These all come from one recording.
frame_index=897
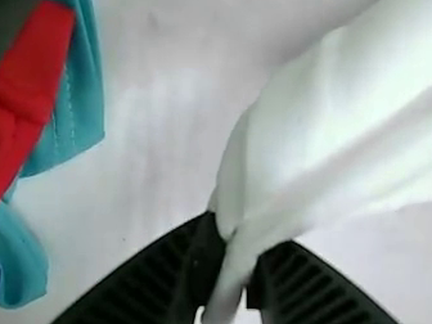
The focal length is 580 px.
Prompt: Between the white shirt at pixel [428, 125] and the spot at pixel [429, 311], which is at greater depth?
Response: spot at pixel [429, 311]

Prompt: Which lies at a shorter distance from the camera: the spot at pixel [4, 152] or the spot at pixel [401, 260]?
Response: spot at pixel [4, 152]

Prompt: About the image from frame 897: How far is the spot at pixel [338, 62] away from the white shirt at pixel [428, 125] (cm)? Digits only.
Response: 3.0

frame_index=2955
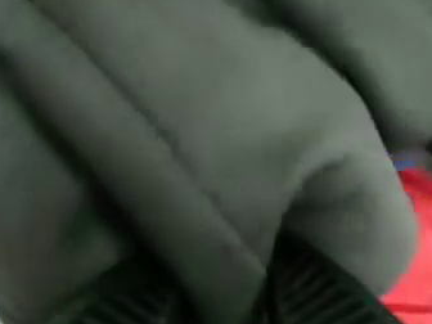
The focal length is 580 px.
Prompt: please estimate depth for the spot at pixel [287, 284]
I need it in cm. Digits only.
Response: 10.7

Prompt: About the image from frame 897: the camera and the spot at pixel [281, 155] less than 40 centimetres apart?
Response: Yes

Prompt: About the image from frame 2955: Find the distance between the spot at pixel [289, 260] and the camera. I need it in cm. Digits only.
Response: 11.5

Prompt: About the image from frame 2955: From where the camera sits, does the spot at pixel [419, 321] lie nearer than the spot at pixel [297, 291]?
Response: No

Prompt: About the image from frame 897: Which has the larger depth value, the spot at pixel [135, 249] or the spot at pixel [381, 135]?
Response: spot at pixel [135, 249]

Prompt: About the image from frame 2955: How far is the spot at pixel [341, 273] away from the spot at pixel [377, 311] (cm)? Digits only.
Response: 1.3

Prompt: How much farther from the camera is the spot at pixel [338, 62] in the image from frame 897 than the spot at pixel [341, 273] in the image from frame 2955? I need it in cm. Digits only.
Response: 4.5

